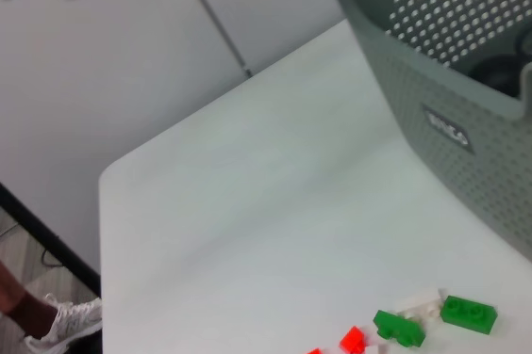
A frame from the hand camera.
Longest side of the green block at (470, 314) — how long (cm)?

3.2

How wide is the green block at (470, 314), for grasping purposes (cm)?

1.7

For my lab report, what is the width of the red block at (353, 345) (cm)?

1.5

